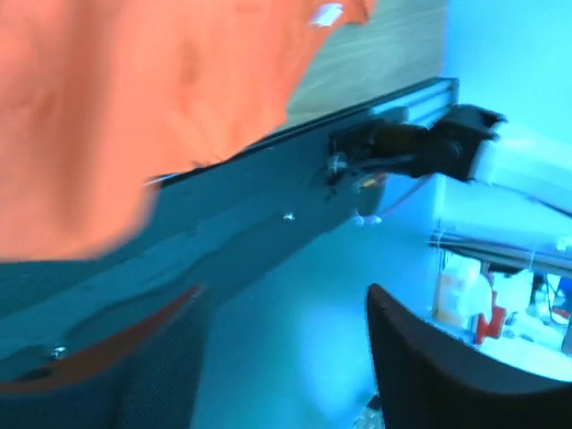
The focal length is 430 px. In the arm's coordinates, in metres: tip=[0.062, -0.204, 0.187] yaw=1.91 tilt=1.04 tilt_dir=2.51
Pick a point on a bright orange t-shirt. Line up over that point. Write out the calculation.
Bright orange t-shirt: pixel (103, 80)
Where the gripper would land: (41, 209)
Offset right in the picture ≈ 0.051 m
Offset up in the picture ≈ 0.069 m
Picture right, in the arm's axes = (cos(yaw), sin(yaw)) = (cos(1.91), sin(1.91)) = (-0.333, 0.943)
Picture up, in the arm's axes = (-sin(yaw), cos(yaw)) = (-0.943, -0.333)
Move = offset right * picture right + offset up * picture up = 0.051 * (-0.333, 0.943) + 0.069 * (-0.943, -0.333) = (-0.082, 0.025) m
New position = tip + move = (0.062, -0.204) + (-0.082, 0.025) = (-0.020, -0.179) m
Length of the move = sqrt((-0.082)^2 + 0.025^2) = 0.086 m
Lined up before the move (within 0.02 m)? 0.086 >= 0.02, so no
